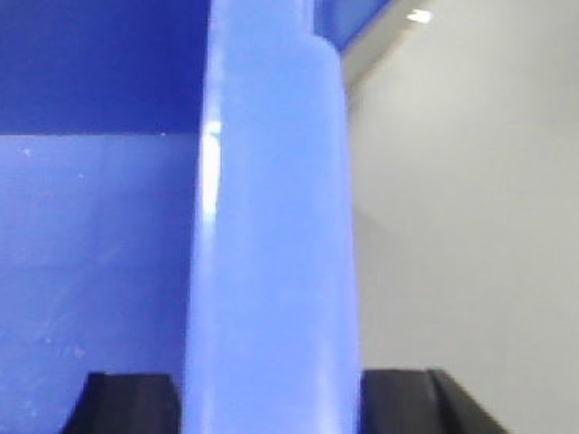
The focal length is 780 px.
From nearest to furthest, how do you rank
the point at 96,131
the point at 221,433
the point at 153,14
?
the point at 221,433, the point at 153,14, the point at 96,131

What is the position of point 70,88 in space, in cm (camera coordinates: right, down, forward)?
(-8.3, -4.8, 28.9)

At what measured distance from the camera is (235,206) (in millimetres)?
117

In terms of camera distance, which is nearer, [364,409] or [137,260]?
[364,409]

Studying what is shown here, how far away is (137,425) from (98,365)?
0.183 m

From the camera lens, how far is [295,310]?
0.112 m

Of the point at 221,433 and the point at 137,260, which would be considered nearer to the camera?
the point at 221,433

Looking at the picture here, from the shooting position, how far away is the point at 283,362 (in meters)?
0.109

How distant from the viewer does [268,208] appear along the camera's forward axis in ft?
0.383

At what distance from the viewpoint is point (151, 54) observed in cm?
27.1

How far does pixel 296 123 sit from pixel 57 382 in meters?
0.184

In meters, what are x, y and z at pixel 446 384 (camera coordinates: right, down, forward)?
(0.021, 0.023, 0.109)

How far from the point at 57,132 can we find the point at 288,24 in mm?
203

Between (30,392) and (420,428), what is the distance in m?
0.203

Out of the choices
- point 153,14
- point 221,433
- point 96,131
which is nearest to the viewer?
point 221,433

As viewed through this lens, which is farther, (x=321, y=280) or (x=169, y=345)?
(x=169, y=345)

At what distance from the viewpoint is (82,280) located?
28.9 centimetres

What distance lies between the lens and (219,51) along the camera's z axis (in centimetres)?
13.4

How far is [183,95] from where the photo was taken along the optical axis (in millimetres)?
310

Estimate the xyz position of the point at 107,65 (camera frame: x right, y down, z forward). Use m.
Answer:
(-0.065, -0.054, 0.273)

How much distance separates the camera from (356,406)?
108mm

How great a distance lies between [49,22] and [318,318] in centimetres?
17.7

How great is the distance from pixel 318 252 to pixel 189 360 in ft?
0.080
